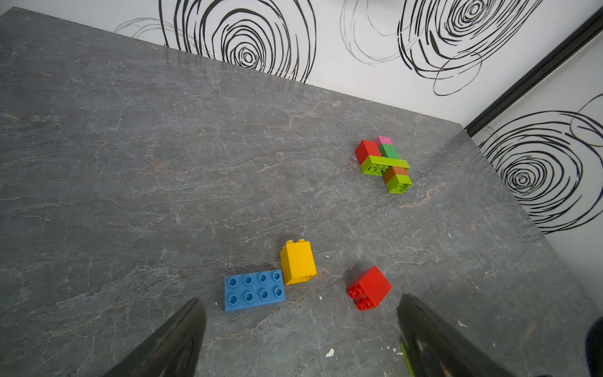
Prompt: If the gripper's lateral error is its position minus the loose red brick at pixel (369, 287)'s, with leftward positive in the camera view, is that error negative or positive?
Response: positive

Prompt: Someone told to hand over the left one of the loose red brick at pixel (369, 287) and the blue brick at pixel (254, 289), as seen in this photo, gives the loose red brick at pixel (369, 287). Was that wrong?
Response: yes

